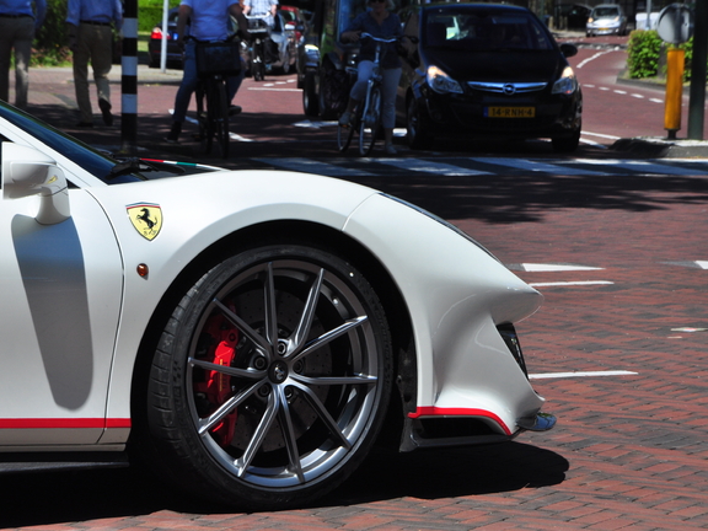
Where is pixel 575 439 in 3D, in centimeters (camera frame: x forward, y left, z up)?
(449, -76, -60)

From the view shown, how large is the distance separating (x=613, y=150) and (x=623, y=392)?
40.3 ft

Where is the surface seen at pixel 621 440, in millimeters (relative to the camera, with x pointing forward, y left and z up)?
(4473, -913, -598)

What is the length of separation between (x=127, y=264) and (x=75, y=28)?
13699mm

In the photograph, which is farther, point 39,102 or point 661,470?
point 39,102

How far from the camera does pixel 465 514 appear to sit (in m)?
3.64

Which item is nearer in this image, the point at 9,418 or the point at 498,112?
the point at 9,418

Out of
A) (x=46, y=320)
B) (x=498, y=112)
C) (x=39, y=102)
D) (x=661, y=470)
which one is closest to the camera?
(x=46, y=320)

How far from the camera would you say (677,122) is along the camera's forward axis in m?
17.0

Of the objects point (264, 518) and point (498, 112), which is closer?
point (264, 518)

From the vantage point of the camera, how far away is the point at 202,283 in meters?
3.43

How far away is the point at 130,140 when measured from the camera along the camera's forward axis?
1298 centimetres

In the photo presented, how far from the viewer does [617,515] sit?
3.63 metres

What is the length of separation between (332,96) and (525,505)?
53.5 ft

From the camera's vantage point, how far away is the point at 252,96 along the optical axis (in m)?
25.8

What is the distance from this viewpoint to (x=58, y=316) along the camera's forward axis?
3.30 meters

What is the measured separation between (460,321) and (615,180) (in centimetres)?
1017

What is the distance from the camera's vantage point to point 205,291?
3429 millimetres

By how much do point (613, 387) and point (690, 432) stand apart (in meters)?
0.69

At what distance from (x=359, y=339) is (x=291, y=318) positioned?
0.20 m

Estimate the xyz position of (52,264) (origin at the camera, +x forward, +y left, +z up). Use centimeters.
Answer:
(329, 76, 0)

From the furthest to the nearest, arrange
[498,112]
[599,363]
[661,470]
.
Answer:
[498,112] → [599,363] → [661,470]

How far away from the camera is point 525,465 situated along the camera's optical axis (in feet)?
13.7
